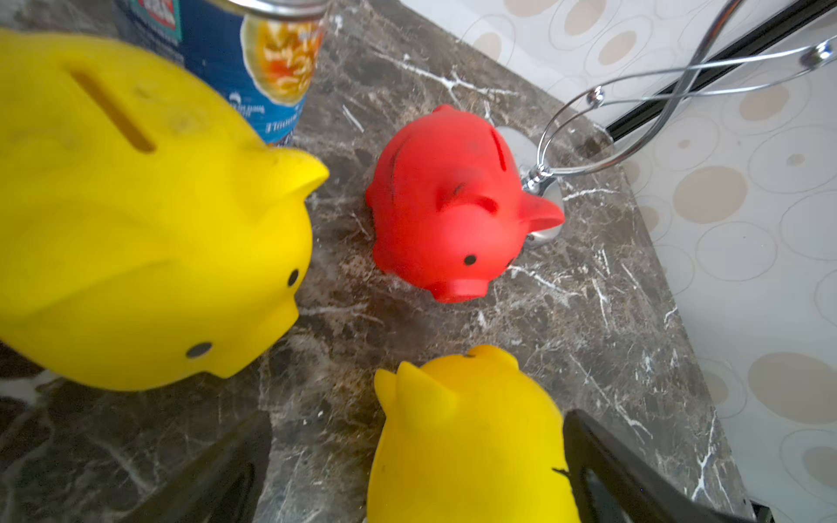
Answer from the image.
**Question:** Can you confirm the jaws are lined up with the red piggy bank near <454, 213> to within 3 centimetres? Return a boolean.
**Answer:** False

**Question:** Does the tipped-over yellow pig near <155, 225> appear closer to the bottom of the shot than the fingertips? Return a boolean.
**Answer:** False.

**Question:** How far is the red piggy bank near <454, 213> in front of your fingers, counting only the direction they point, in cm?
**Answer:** I'd say 8.8 centimetres.

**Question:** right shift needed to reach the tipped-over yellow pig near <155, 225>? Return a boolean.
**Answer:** False

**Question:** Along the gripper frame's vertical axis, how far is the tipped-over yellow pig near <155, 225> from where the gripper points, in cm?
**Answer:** Approximately 6.2 centimetres up.

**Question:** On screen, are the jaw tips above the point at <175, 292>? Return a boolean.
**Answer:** False.

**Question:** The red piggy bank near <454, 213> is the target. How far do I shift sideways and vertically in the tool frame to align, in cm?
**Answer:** The gripper should go 2.1 centimetres right and 3.9 centimetres up.

